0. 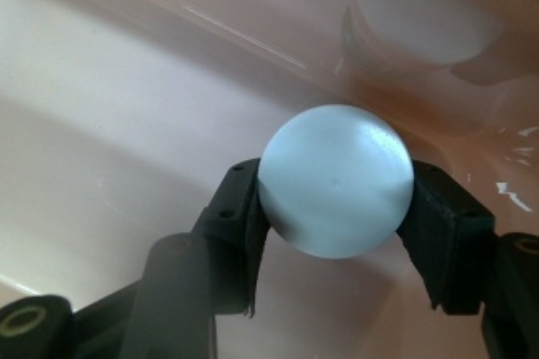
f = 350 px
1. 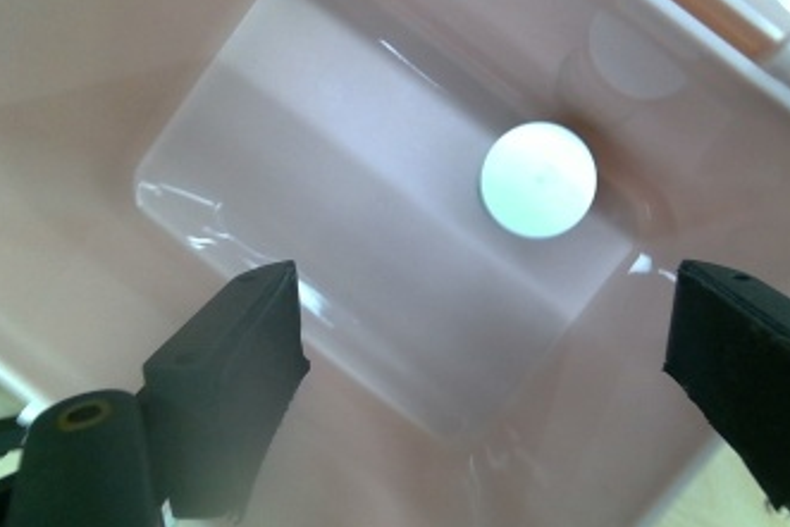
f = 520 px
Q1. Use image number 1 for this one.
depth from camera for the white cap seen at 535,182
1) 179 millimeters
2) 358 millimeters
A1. 1

